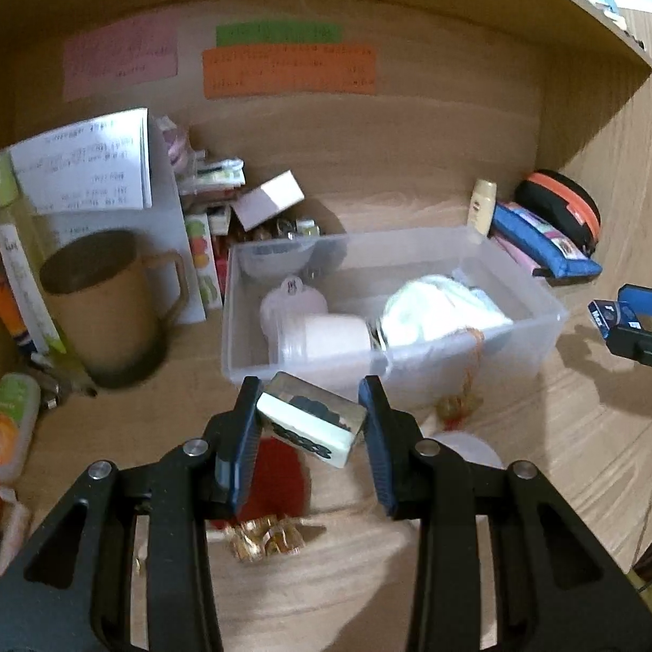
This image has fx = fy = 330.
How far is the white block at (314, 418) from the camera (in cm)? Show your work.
Physical size ≈ 3.3 cm
Endpoints: (262, 392), (357, 439)
Size in pixels = √((357 - 262)² + (439 - 392)²) = 106 px
Distance from the camera = focal length × physical size / size in pixels = 330 × 3.3 / 106 = 10.3 cm
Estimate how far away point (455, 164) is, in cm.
42.1
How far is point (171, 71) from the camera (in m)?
0.27
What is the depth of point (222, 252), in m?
0.32
